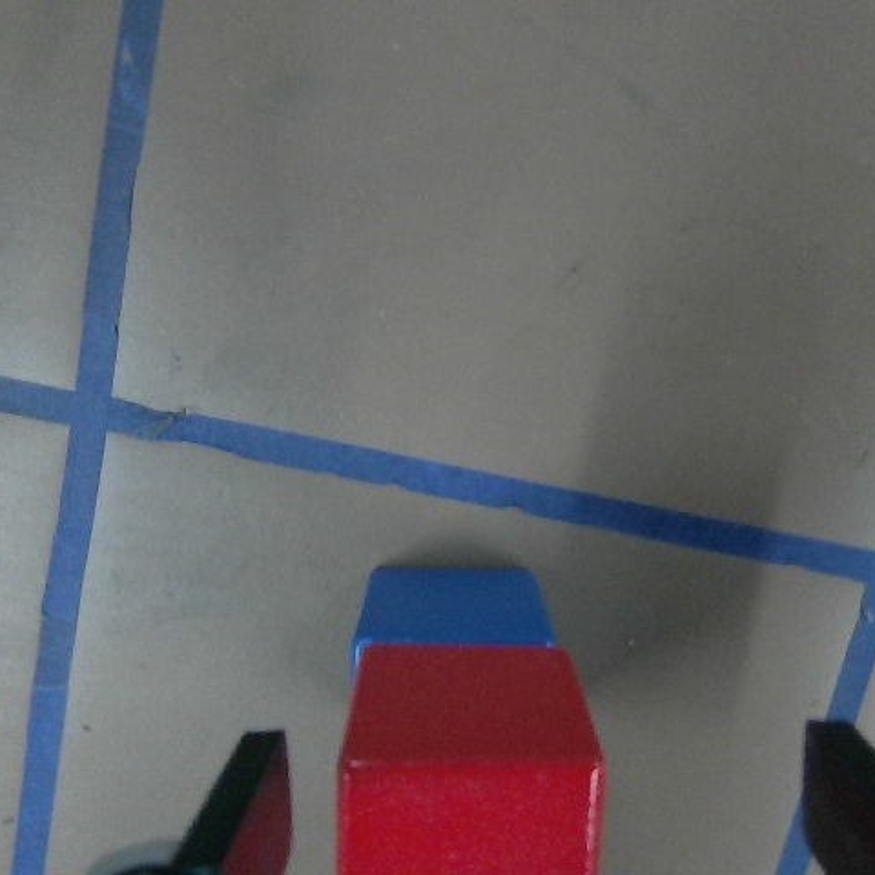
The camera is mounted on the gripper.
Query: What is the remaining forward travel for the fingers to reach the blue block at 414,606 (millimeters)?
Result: That'd be 60 millimeters.
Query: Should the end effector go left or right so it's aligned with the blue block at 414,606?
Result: From what I can see, left.
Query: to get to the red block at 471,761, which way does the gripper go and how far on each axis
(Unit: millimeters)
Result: To get to the red block at 471,761: 13 millimeters to the left, 1 millimeter down and 5 millimeters back.
